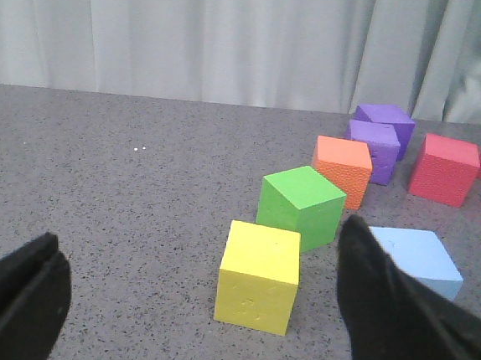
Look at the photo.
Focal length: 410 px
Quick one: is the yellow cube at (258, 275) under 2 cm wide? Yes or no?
No.

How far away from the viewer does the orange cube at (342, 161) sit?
46.0 cm.

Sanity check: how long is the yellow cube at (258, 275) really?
8.2 cm.

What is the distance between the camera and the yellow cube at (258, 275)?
30.8 cm.

